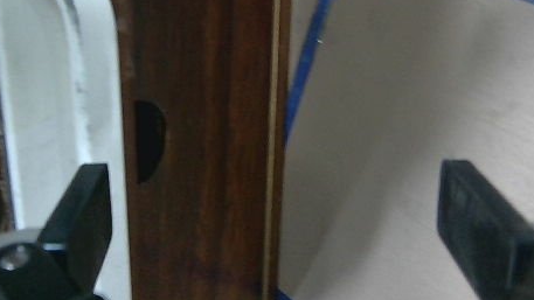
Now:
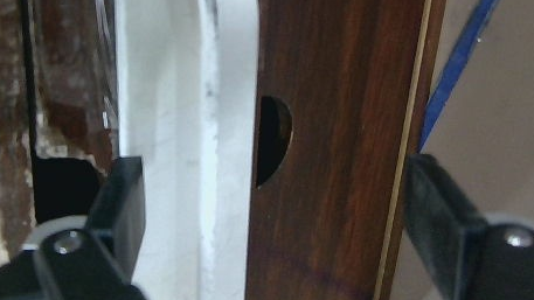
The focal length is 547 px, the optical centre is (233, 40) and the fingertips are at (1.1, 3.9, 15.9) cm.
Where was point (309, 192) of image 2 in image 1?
[189, 185]
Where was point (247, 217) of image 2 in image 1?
[126, 209]
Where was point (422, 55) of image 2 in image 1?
[277, 58]
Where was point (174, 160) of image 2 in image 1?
[59, 160]
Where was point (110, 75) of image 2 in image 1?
out of view
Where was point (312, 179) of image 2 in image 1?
[191, 173]
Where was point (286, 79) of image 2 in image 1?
[157, 85]
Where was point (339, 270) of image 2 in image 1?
[226, 257]
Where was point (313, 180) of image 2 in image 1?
[192, 174]
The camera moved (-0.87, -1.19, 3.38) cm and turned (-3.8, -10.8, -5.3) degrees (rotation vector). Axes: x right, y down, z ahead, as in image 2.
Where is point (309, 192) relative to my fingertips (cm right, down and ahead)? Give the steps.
Same point in image 1: (189, 185)
Lens distortion: small
Corrected for the turn = (189, 185) rotated by (3.8, 10.8, 5.3) degrees = (281, 147)
Parallax in y = 147 - 192 = -45 px
Pixels from centre = 147 - 40 = 107 px
Depth = (focal length * move down - pixels from centre * move ahead) / parallax = (547 * (-1.19) - 107 * 3.38) / (-45) = (-650.93 - 361.66) / (-45) = -1012.59 / (-45) = 22.5 cm
Right of the camera = (x - centre x) * depth / focal length = (309 - 233) * 22.5 / 547 = 3.1 cm
Down from the camera = (y - centre y) * depth / focal length = (192 - 40) * 22.5 / 547 = 6.3 cm
From the fingertips = (right, down, depth) - fingertips = (3.1, 6.3, 22.5) - (1.1, 3.9, 15.9) = (2.0, 2.4, 6.6) cm
Between the fingers? no
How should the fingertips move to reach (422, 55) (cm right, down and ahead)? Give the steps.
Same point in image 1: (277, 58)
Lens distortion: small
Corrected for the turn = (277, 58) rotated by (3.8, 10.8, 5.3) degrees = (383, 31)
Parallax in x = 383 - 422 = -39 px
Pixels from centre = 383 - 233 = 150 px
Depth = (focal length * move right - pixels from centre * move ahead) / parallax = (547 * (-0.87) - 150 * 3.38) / (-39) = (-475.89 - 507) / (-39) = -982.89 / (-39) = 25.2 cm
Right of the camera = (x - centre x) * depth / focal length = (422 - 233) * 25.2 / 547 = 8.7 cm
Down from the camera = (y - centre y) * depth / focal length = (55 - 40) * 25.2 / 547 = 0.7 cm
From the fingertips = (right, down, depth) - fingertips = (8.7, 0.7, 25.2) - (1.1, 3.9, 15.9) = (7.6, -3.2, 9.3) cm
Between the fingers? no
